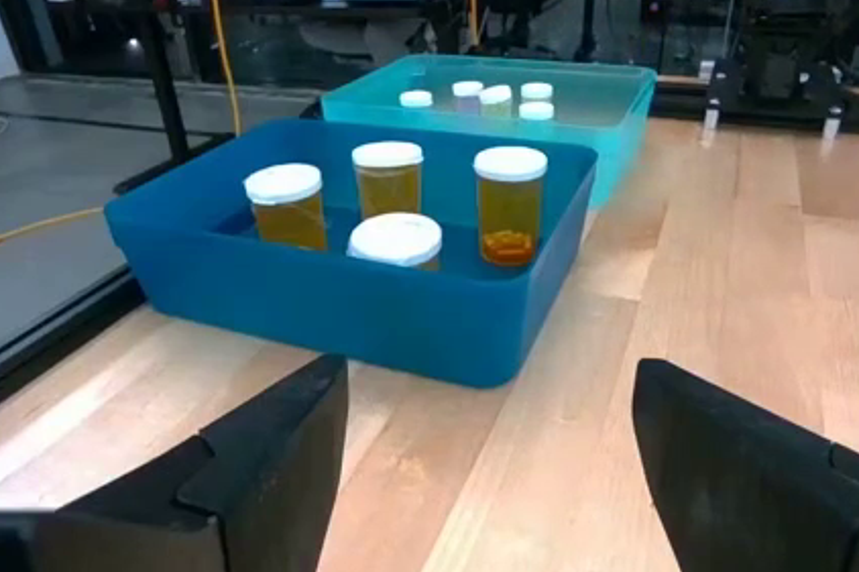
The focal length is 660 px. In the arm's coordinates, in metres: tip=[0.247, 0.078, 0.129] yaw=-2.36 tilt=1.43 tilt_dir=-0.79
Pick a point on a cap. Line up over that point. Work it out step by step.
Cap: pixel (288, 182)
Spot straight below the gripper: below the picture
Offset right in the picture: about -0.100 m
Offset up in the picture: about 0.285 m
Picture right, in the arm's axes = (cos(yaw), sin(yaw)) = (cos(-2.36), sin(-2.36)) = (-0.710, -0.704)
Picture up, in the arm's axes = (-sin(yaw), cos(yaw)) = (0.704, -0.710)
Move = offset right * picture right + offset up * picture up = -0.100 * (-0.710, -0.704) + 0.285 * (0.704, -0.710) = (0.272, -0.132) m
Goal = tip + move = (0.247, 0.078) + (0.272, -0.132) = (0.519, -0.054) m
Distance to move = sqrt(0.272^2 + (-0.132)^2) = 0.302 m
Lined up before the move (within 0.02 m)? 0.302 >= 0.02, so no
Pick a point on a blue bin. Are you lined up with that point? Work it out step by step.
Blue bin: pixel (444, 324)
Spot straight below the gripper: below the picture
Offset right in the picture: about -0.008 m
Offset up in the picture: about 0.175 m
Picture right, in the arm's axes = (cos(yaw), sin(yaw)) = (cos(-2.36), sin(-2.36)) = (-0.710, -0.704)
Picture up, in the arm's axes = (-sin(yaw), cos(yaw)) = (0.704, -0.710)
Move = offset right * picture right + offset up * picture up = -0.008 * (-0.710, -0.704) + 0.175 * (0.704, -0.710) = (0.129, -0.119) m
Goal = tip + move = (0.247, 0.078) + (0.129, -0.119) = (0.376, -0.041) m
Distance to move = sqrt(0.129^2 + (-0.119)^2) = 0.176 m
Lined up (within 0.02 m)? 0.176 >= 0.02, so no
